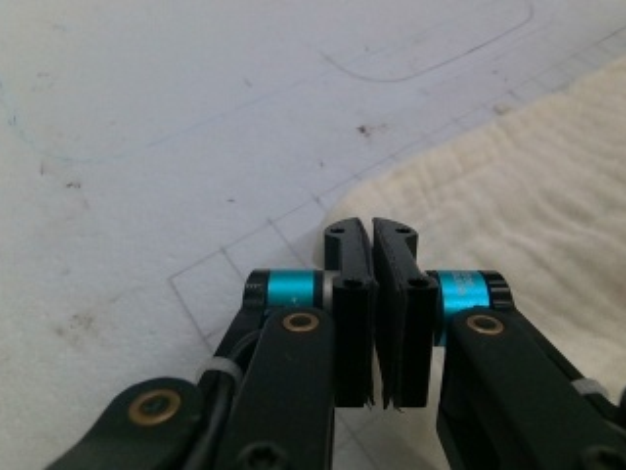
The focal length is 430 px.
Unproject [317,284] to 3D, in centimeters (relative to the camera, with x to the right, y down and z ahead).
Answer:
(0.1, 1.0, 8.6)

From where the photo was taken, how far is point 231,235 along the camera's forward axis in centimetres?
15.0

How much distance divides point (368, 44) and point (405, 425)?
0.181m

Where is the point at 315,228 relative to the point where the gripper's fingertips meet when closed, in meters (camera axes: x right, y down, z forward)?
(-0.012, -0.010, 0.041)

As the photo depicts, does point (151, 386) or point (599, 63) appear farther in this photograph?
point (599, 63)

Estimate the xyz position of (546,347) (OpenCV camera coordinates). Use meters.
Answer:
(0.039, 0.019, 0.070)

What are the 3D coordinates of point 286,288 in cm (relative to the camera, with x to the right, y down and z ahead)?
(-0.5, 1.1, 8.5)

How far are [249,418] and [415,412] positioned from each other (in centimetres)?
7.3

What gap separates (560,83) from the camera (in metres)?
0.212

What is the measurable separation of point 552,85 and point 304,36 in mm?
129

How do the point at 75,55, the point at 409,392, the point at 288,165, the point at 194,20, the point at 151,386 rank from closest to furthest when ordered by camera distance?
the point at 151,386
the point at 409,392
the point at 288,165
the point at 75,55
the point at 194,20

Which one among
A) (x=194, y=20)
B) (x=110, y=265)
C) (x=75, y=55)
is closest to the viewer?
(x=110, y=265)

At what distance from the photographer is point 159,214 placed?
152 mm

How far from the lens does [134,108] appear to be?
17.9 cm

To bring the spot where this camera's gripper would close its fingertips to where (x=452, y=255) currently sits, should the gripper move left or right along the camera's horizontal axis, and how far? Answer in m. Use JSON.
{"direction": "right", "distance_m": 0.035}

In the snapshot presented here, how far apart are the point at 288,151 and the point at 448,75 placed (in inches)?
3.79

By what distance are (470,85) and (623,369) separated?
0.142 m

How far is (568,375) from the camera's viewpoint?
0.206 ft

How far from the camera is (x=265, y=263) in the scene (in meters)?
0.145

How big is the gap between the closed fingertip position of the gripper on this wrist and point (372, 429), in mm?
48

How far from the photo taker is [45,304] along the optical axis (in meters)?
0.132

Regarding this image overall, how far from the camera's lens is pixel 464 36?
22.8 cm

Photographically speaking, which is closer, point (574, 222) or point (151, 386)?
point (151, 386)

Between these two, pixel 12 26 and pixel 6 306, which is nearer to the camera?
pixel 6 306

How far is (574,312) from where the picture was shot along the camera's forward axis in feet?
0.424

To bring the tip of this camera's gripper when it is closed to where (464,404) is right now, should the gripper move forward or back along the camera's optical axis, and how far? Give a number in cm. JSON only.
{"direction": "back", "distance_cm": 4.4}
